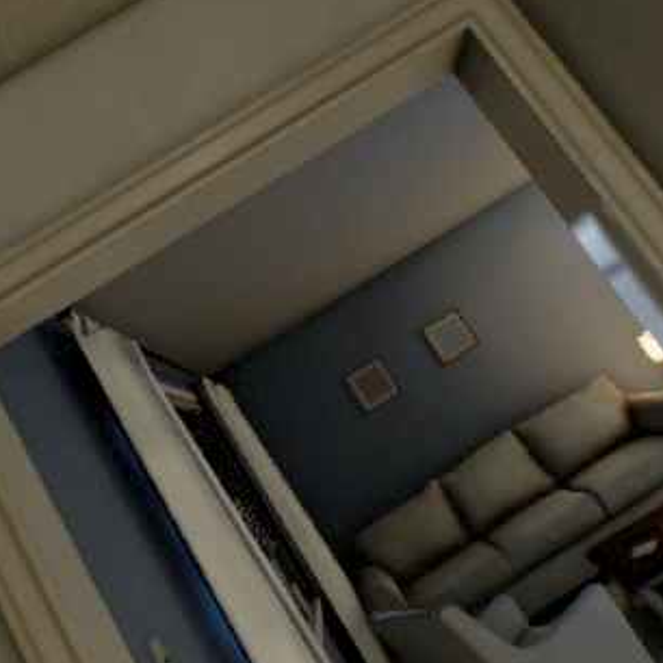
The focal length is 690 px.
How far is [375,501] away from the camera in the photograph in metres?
5.48

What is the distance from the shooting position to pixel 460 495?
16.7 feet

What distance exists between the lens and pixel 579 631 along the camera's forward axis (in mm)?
2826

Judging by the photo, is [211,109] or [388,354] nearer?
[211,109]

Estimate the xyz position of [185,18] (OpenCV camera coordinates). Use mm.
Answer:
(-280, -593, 1263)

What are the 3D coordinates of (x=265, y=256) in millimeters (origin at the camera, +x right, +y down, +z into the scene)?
(-336, -371, 3360)

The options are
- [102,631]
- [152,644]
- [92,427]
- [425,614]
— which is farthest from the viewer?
[425,614]

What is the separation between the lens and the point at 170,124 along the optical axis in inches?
48.5

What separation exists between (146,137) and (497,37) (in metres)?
0.65

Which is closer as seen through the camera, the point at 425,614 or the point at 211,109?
the point at 211,109

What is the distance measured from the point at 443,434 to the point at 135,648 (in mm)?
4229

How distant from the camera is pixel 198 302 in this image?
339 centimetres

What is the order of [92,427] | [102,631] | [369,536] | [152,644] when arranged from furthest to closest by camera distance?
[369,536] → [92,427] → [152,644] → [102,631]

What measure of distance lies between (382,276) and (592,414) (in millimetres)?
1864

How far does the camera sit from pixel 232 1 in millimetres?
1269

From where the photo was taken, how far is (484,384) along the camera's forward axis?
5.62m

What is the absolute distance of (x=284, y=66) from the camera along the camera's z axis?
125 centimetres

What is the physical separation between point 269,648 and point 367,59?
1623 millimetres

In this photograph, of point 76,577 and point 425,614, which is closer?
point 76,577

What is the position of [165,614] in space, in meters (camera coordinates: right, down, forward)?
(-0.45, 0.74, 1.83)

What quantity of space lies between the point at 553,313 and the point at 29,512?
16.8 ft

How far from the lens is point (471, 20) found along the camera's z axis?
125cm

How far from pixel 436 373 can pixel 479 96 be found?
4.38 meters
